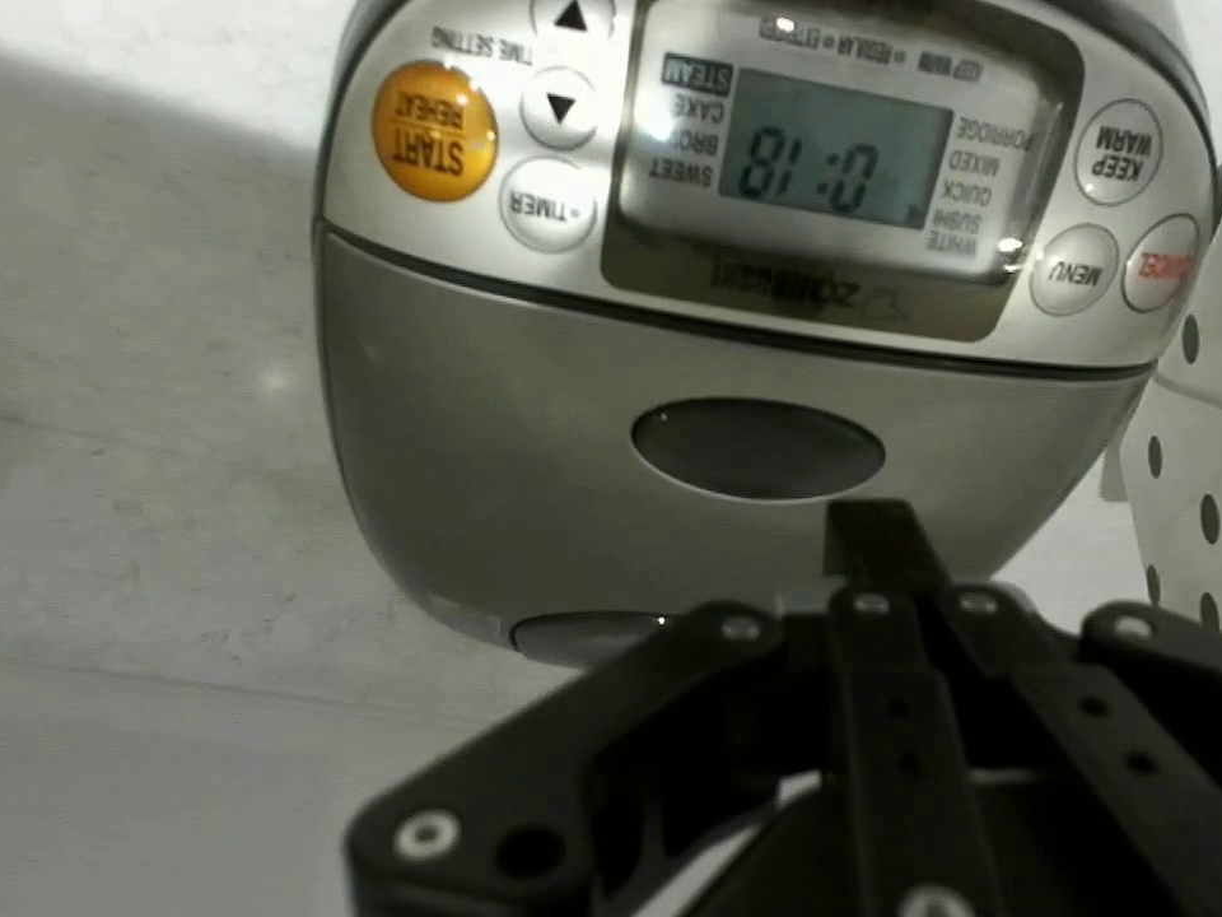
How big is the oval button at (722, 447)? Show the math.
Real span ≈ 6.1 cm
Edges: (632, 441), (885, 459)
Apparent span = √((885 - 632)² + (459 - 441)²) = 254 px
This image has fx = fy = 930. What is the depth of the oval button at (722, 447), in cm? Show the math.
Depth = focal length · real span / apparent span = 930 · 6.1 / 254 = 22.3 cm
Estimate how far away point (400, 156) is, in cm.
17.5
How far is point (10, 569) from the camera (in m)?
0.576
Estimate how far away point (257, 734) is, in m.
0.611
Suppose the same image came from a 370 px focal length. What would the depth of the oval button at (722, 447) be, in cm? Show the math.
Depth = focal length · real span / apparent span = 370 · 6.1 / 254 = 8.9 cm
